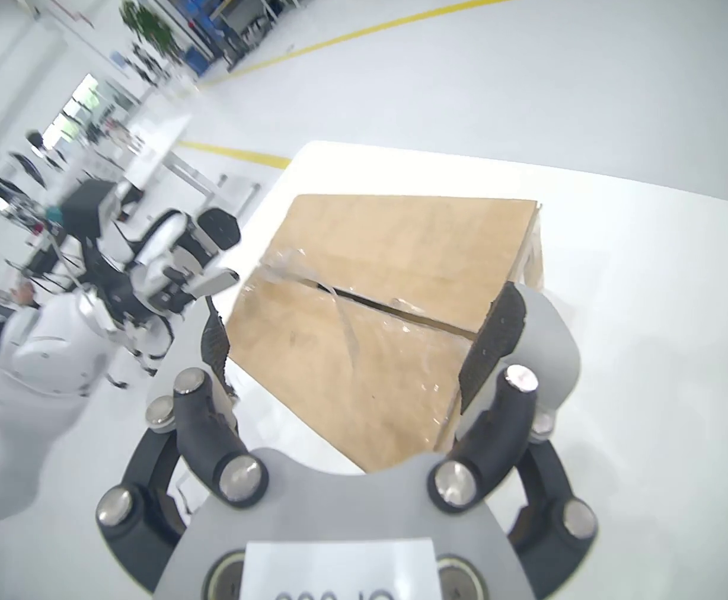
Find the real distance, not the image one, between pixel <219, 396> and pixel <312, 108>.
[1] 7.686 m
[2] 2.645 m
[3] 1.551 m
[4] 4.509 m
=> [2]
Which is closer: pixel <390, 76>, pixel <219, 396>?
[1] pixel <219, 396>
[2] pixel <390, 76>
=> [1]
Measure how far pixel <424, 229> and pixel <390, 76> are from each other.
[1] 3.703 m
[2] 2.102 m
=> [2]
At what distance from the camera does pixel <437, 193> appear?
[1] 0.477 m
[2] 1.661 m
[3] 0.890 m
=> [1]
